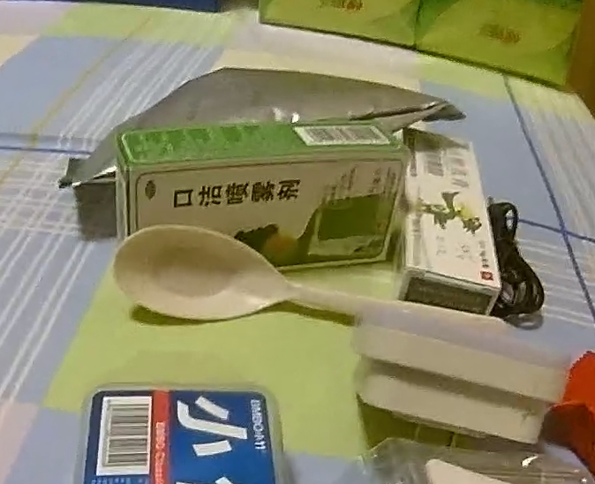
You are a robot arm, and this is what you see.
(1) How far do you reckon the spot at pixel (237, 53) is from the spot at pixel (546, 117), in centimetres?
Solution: Looks like 22.9 centimetres.
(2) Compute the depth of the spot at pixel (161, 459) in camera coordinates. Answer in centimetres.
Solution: 13.2 centimetres, roughly.
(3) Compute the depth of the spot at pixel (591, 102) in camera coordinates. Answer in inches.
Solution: 29.9 inches.
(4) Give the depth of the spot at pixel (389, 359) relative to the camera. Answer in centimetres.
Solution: Looks like 17.6 centimetres.
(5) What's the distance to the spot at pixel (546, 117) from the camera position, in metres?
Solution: 0.468 metres, roughly.
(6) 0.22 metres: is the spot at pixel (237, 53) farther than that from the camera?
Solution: Yes
